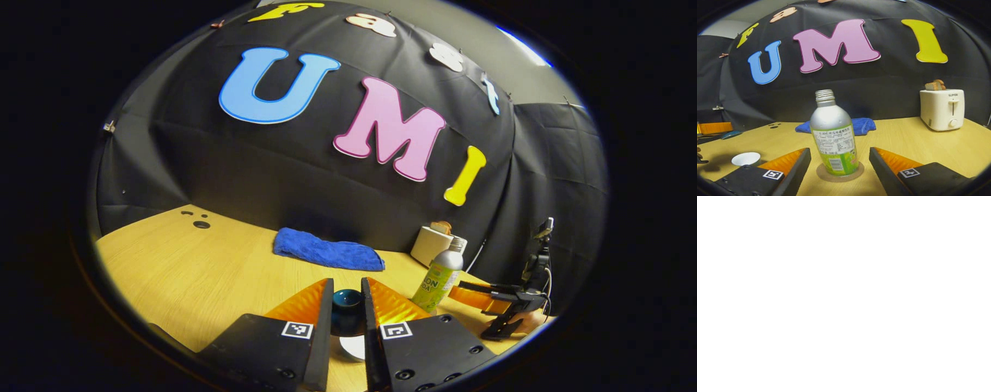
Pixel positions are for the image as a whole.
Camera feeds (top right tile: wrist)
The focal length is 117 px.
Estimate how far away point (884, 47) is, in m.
0.382
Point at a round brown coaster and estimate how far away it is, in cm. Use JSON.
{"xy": [856, 173], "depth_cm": 20.9}
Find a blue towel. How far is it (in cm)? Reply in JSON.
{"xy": [862, 124], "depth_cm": 45.4}
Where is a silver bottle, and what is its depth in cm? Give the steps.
Location: (834, 137)
Edge pixels: (813, 136), (853, 128)
Apparent size = √((853 − 813)² + (136 − 128)²) = 41 px
Physical size ≈ 6.8 cm
Distance from the camera = focal length × physical size ÷ apparent size = 117 × 6.8 ÷ 41 = 19.4 cm
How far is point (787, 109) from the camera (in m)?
0.611
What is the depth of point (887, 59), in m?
0.400
